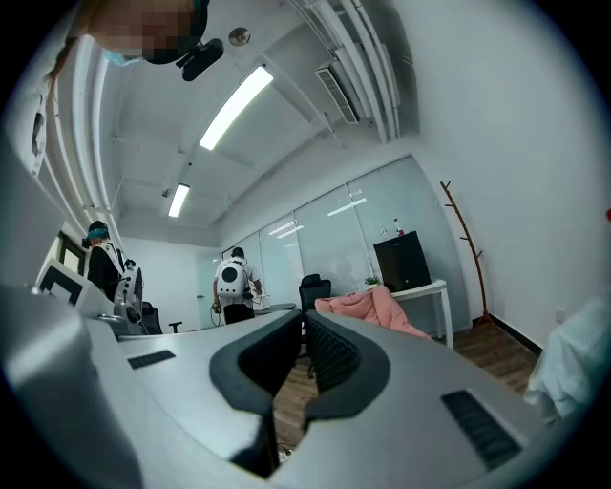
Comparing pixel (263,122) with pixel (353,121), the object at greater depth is pixel (263,122).
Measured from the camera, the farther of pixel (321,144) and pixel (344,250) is pixel (321,144).
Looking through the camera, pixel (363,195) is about 196 cm away.
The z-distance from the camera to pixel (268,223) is 307 cm.
